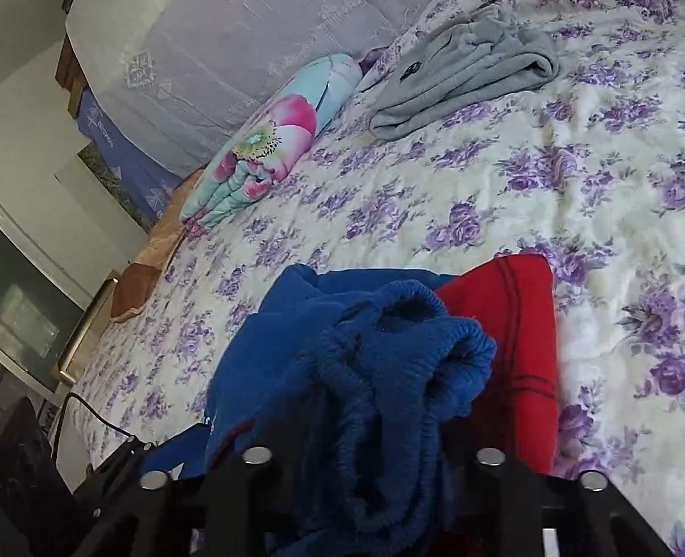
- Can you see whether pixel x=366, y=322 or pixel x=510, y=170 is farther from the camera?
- Pixel x=510, y=170
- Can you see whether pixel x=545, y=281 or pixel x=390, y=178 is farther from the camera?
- Pixel x=390, y=178
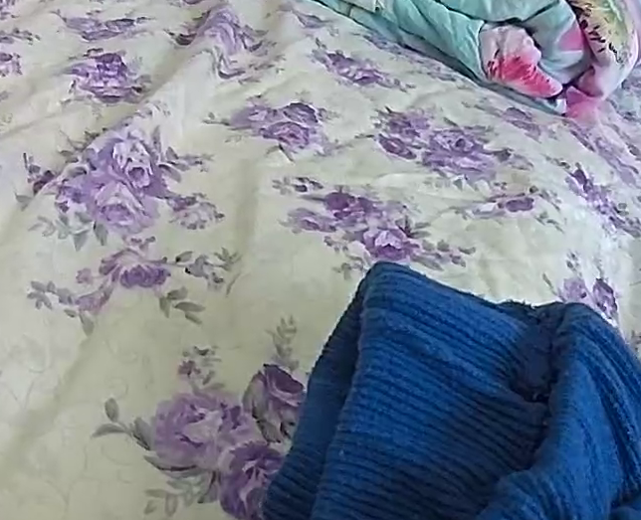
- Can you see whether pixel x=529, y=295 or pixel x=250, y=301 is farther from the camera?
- Pixel x=529, y=295
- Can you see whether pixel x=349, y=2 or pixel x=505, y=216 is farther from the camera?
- Pixel x=349, y=2
